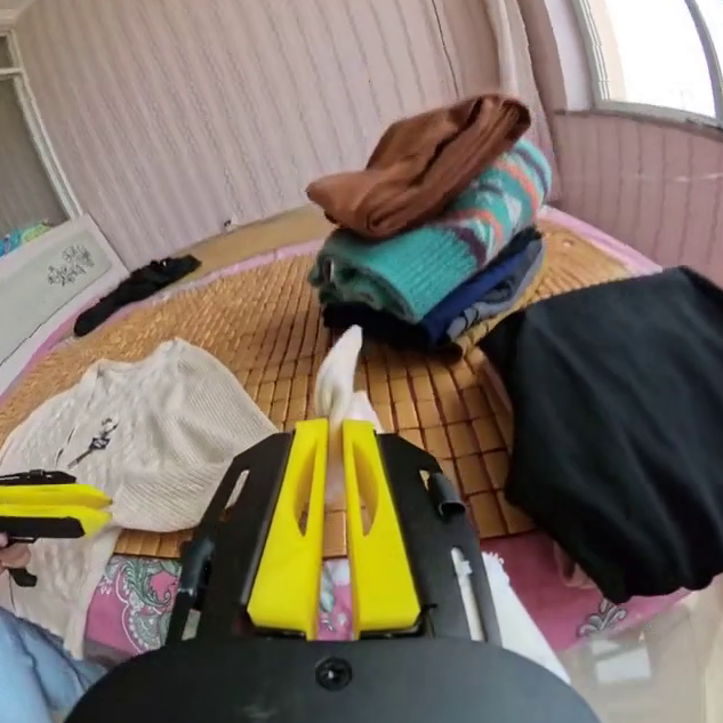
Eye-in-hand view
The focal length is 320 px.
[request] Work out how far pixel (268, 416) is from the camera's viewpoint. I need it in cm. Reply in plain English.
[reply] Depth: 38.9 centimeters.
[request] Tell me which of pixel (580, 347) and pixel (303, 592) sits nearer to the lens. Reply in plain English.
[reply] The closer one is pixel (303, 592).
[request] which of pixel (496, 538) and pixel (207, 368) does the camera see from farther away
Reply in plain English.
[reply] My answer is pixel (207, 368).
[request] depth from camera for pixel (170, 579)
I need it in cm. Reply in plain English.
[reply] Depth: 23.0 centimeters.
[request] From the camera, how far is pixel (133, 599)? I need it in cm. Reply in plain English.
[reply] Maybe 21.3 centimeters.
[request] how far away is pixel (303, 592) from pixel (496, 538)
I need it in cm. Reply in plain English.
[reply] Around 22.5 centimeters.
